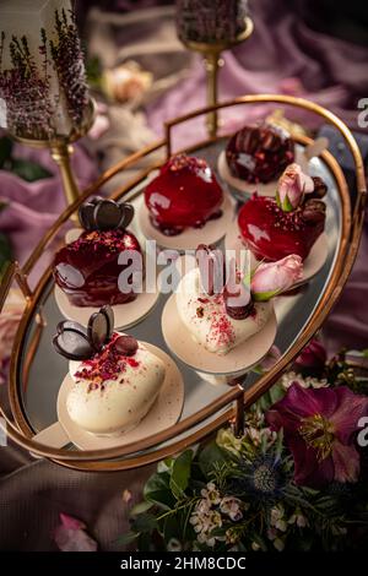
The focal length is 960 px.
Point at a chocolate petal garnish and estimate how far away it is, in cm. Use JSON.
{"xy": [211, 269], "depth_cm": 58.7}
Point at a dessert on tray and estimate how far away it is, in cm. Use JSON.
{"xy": [226, 311], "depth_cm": 59.6}
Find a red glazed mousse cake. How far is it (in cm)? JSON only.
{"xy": [97, 256], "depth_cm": 60.6}
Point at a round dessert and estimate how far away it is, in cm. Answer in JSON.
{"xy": [108, 376], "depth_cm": 56.4}
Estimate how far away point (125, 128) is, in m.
0.871
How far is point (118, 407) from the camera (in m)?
0.559
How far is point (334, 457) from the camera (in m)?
0.579
